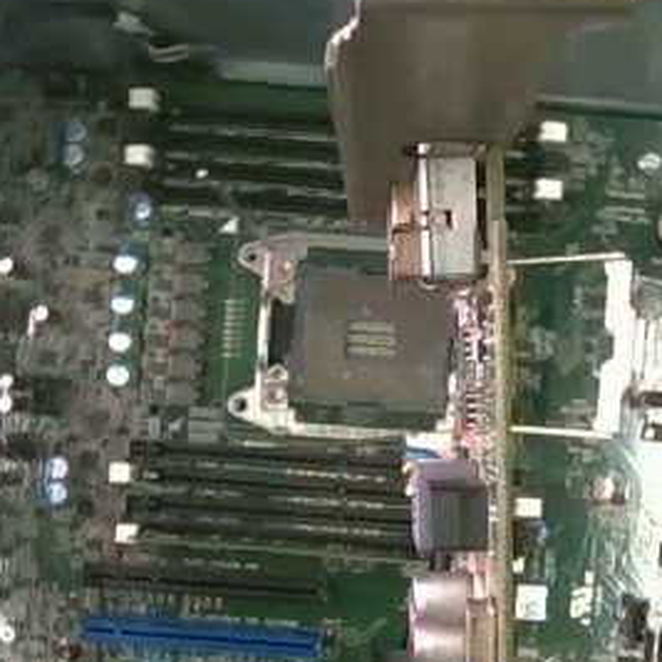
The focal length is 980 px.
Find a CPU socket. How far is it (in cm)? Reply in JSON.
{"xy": [355, 345], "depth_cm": 36.4}
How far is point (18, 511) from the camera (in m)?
0.368
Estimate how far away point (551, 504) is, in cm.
36.9
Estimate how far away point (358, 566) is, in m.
0.369
